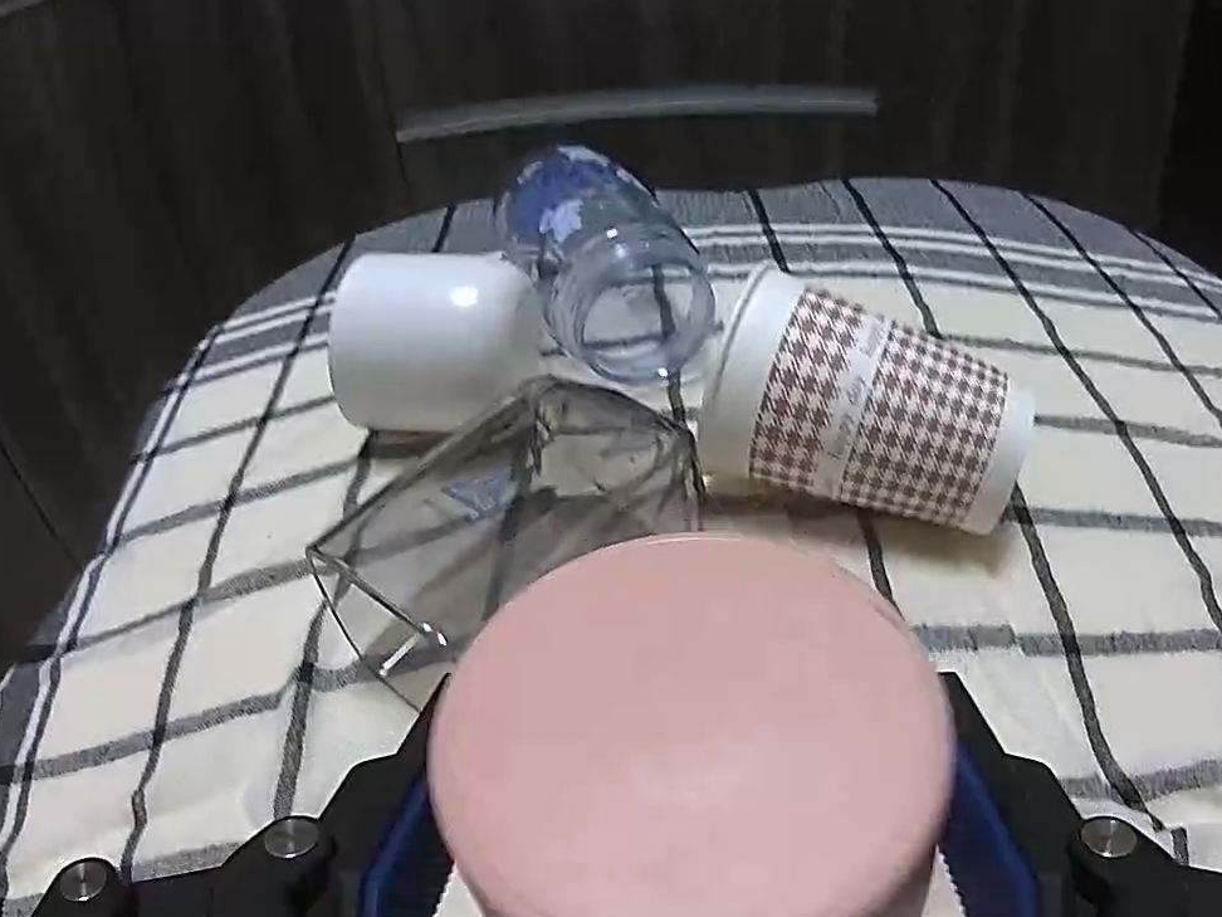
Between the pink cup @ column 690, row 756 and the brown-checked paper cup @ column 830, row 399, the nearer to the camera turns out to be the pink cup.
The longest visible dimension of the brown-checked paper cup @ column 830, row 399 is 9.4cm.
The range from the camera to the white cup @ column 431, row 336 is 24.9cm.
